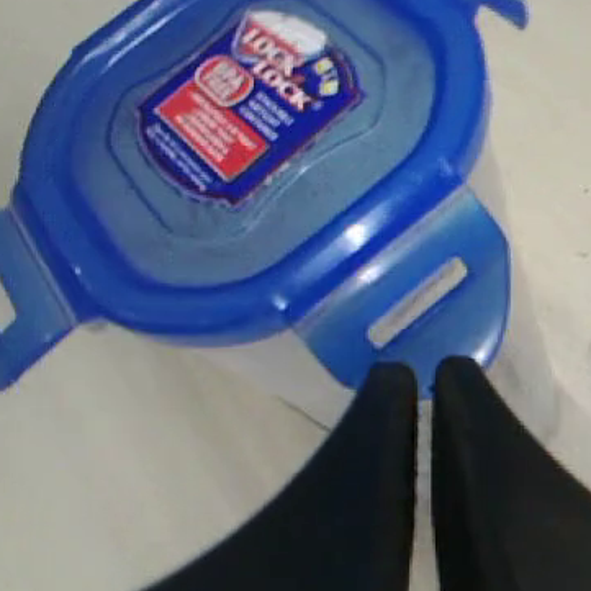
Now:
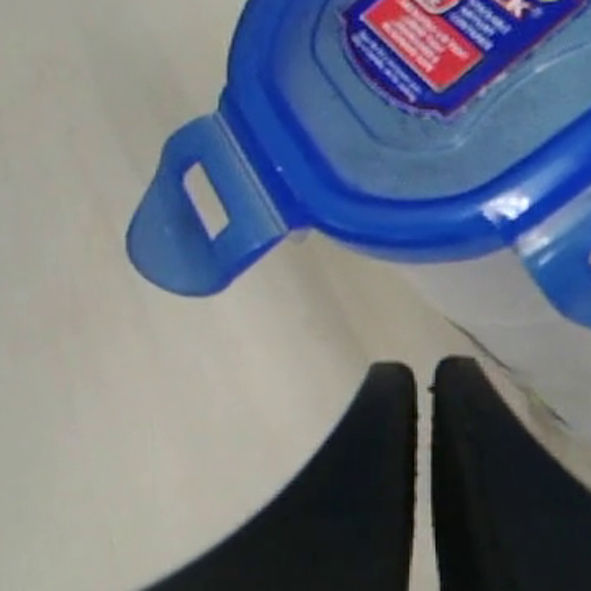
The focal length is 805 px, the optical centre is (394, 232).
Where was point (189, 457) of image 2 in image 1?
[31, 548]
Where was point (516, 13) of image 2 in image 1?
[299, 106]
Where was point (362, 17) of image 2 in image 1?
[156, 110]
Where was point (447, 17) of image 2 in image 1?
[237, 110]
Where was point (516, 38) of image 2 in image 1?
[299, 129]
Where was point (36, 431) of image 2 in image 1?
out of view
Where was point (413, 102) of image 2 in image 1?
[203, 191]
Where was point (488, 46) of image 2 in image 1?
[274, 137]
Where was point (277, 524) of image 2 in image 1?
on the gripper
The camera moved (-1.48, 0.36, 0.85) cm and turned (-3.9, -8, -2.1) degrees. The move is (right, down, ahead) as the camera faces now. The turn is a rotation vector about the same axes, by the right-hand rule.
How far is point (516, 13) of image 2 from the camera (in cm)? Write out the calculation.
In image 1: (299, 106)
Lens distortion: small
Corrected for the turn = (299, 106) rotated by (3.9, 8, 2.1) degrees = (417, 49)
Parallax in x = 417 − 516 = -99 px
Pixels from centre = 417 − 394 = 23 px
Depth = (focal length × move right − pixels from centre × move ahead) ÷ parallax = (805 × (-1.48) − 23 × 0.85) ÷ (-99) = (-1191.4 − 19.55) ÷ (-99) = -1210.95 ÷ (-99) = 12.2 cm
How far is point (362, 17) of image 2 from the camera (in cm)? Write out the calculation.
In image 1: (156, 110)
Lens distortion: small
Corrected for the turn = (156, 110) rotated by (3.9, 8, 2.1) degrees = (277, 51)
Parallax in x = 277 − 362 = -85 px
Pixels from centre = 277 − 394 = -117 px
Depth = (focal length × move right − pixels from centre × move ahead) ÷ parallax = (805 × (-1.48) − (-117) × 0.85) ÷ (-85) = (-1191.4 − (-99.45)) ÷ (-85) = -1091.95 ÷ (-85) = 12.8 cm
